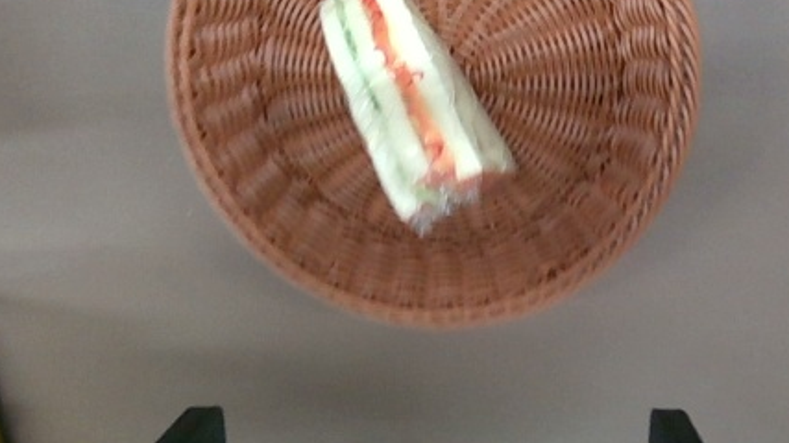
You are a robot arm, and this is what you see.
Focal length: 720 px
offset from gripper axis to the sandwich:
Left 1.1 in and up 2.6 in
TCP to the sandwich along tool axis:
8.0 in
